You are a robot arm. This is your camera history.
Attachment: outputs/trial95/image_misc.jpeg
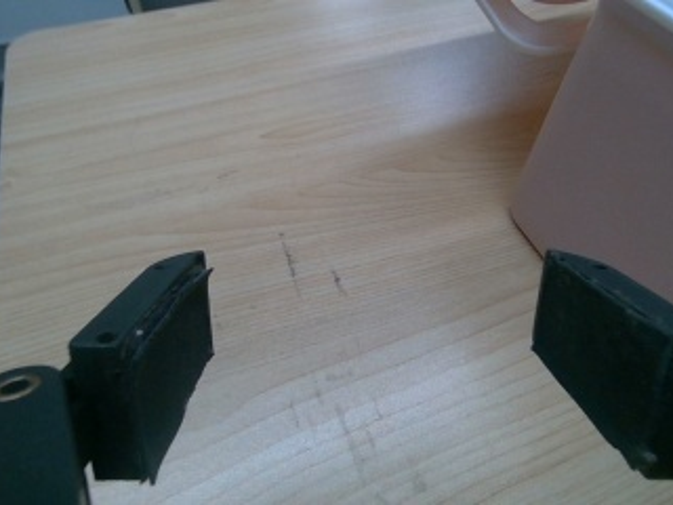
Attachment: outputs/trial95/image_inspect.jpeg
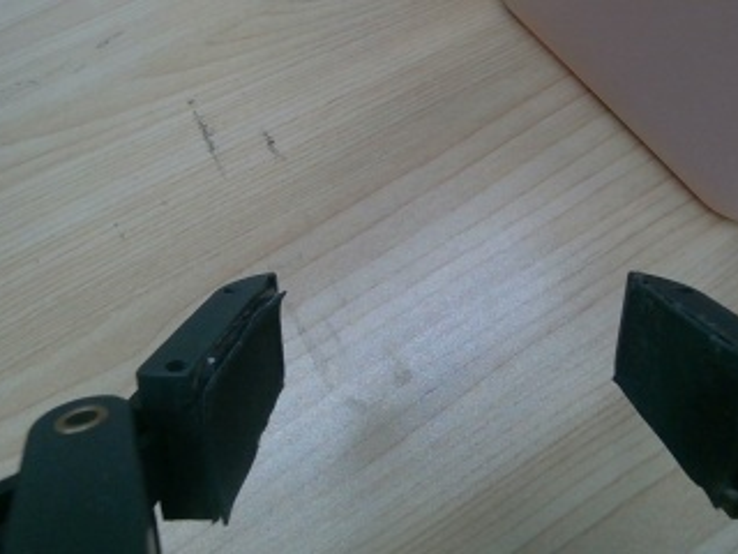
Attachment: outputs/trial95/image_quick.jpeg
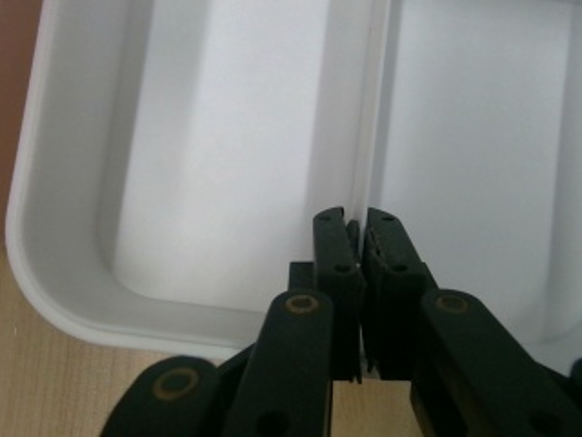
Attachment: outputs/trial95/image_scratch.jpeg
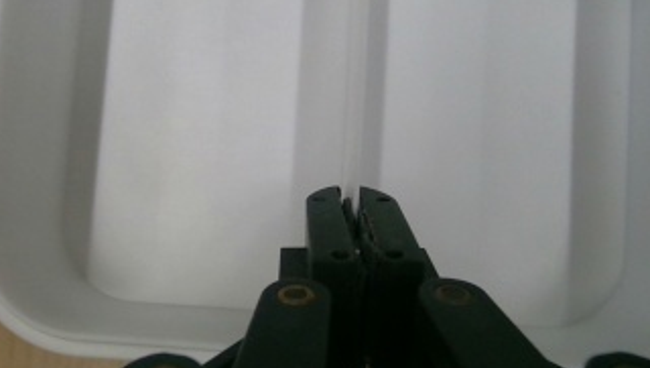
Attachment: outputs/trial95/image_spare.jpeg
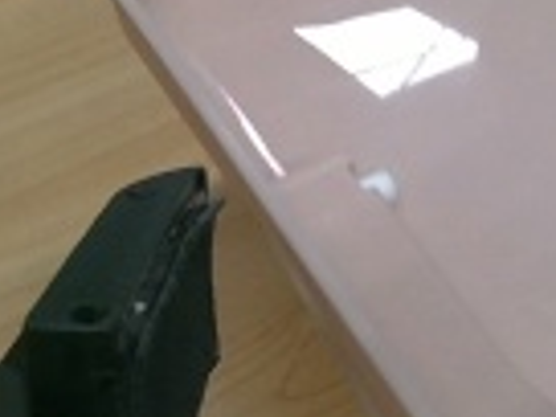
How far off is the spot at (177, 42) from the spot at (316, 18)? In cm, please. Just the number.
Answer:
2.9
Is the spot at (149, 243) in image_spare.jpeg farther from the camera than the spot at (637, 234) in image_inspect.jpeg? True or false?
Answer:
false
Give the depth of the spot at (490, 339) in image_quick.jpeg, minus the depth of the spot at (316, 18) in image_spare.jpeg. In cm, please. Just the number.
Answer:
-12.3
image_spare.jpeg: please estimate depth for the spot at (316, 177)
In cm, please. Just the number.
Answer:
14.2
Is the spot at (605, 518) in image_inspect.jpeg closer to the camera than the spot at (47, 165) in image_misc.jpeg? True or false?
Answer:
true
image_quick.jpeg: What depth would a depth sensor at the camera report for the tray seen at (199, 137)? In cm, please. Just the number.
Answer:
14.8
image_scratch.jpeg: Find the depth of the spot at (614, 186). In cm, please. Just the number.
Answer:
18.4
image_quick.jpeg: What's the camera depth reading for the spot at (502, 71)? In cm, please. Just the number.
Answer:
14.9
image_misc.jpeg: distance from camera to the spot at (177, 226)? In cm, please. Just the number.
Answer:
25.5
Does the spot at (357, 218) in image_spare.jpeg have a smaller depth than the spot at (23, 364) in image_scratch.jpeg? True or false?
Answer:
true
